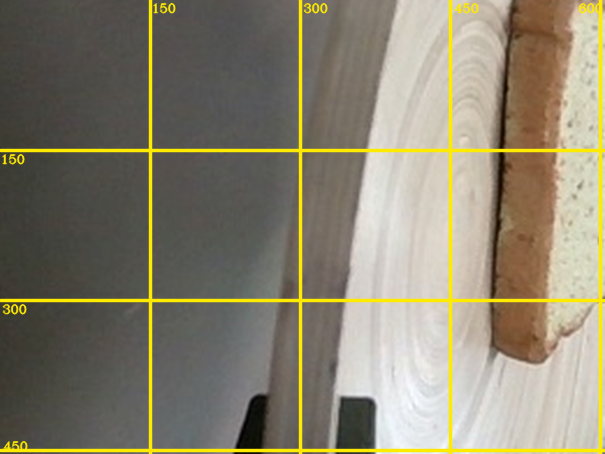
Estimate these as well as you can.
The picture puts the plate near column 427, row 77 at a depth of 18.8 cm.
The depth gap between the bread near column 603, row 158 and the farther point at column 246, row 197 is 17.8 cm.
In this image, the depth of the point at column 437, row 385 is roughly 22.2 cm.
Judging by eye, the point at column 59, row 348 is 29.7 cm from the camera.
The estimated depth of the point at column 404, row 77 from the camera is 17.8 cm.
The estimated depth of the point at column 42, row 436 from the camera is 29.8 cm.
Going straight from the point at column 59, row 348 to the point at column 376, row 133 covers 20.8 cm.
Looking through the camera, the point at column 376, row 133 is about 11.5 cm away.
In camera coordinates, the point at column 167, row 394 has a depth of 38.2 cm.
